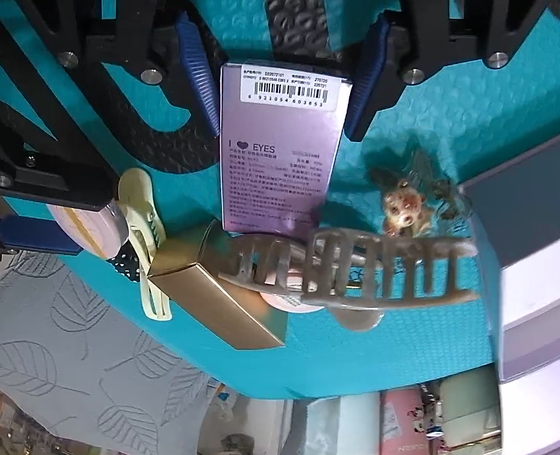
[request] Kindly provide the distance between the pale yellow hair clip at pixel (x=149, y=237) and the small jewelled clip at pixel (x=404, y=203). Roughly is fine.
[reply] 14 centimetres.
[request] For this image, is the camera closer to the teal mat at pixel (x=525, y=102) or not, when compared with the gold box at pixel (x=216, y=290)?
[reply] Yes.
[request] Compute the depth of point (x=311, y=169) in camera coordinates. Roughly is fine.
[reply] 13 centimetres.
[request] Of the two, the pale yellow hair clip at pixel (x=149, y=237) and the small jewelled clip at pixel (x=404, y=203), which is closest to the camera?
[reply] The small jewelled clip.
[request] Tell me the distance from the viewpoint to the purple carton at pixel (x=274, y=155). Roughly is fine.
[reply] 12 centimetres.
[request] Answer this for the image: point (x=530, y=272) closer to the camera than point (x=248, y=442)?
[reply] Yes.
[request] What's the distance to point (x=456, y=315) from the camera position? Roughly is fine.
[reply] 22 centimetres.
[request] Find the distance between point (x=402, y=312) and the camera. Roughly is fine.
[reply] 22 centimetres.
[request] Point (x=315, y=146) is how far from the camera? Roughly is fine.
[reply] 12 centimetres.
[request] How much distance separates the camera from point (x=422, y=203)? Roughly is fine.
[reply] 12 centimetres.
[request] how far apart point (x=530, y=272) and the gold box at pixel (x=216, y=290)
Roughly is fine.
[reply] 24 centimetres.
